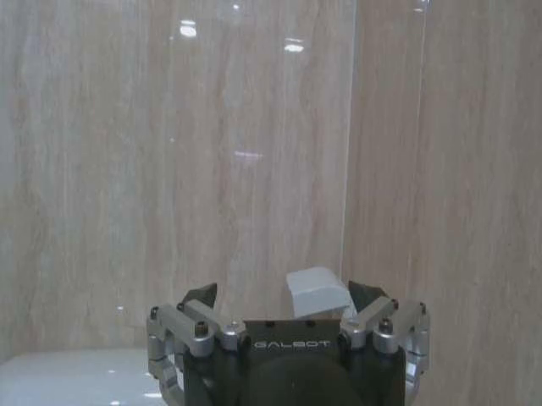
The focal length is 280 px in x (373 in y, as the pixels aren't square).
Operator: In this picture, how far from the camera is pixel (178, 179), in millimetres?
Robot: 578 millimetres
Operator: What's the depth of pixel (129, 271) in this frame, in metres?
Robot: 0.575 metres
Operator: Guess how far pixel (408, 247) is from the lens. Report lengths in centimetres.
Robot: 41.5 centimetres
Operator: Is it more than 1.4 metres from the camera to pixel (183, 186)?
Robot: No
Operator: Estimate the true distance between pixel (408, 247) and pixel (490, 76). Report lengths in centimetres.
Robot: 19.8 centimetres
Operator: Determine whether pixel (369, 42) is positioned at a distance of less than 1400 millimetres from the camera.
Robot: Yes
